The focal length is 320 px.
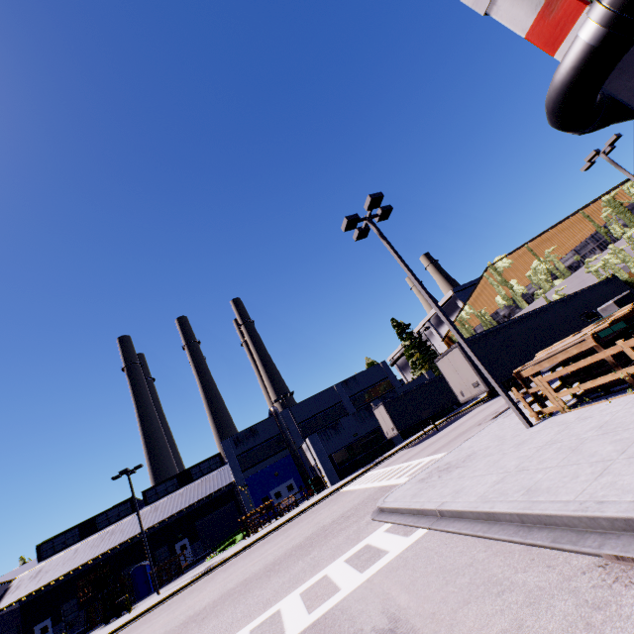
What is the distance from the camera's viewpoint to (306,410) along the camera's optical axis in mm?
41562

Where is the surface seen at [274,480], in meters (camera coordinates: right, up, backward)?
(-4.91, -19.10, -36.94)

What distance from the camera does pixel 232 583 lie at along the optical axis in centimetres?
1456

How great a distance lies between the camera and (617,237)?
21781mm

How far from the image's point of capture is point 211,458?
4619cm

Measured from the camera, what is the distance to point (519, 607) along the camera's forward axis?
3.79 meters

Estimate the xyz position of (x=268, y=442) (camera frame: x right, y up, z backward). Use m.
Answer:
(-5.91, -15.42, -39.00)

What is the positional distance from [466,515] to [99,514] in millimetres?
50899

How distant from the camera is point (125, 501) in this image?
138 ft

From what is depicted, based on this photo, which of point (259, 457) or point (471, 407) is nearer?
point (471, 407)

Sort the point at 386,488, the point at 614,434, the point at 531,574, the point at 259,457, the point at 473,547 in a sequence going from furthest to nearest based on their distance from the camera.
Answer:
the point at 259,457 > the point at 386,488 > the point at 614,434 > the point at 473,547 > the point at 531,574

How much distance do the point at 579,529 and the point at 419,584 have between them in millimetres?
2757

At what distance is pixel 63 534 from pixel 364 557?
49656mm

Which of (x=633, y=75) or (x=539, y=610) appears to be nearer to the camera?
(x=539, y=610)

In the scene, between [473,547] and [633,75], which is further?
[633,75]

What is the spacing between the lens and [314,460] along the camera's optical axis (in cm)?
3131

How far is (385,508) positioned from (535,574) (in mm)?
7429

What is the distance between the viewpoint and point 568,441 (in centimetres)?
715

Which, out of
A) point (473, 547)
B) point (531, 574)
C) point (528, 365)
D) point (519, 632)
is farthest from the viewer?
point (528, 365)

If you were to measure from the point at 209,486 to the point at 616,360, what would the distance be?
4158 centimetres

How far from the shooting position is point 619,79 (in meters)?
6.90

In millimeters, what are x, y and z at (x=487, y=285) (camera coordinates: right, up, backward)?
(17191, 3139, -31891)

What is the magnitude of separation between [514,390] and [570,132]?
7.74 m
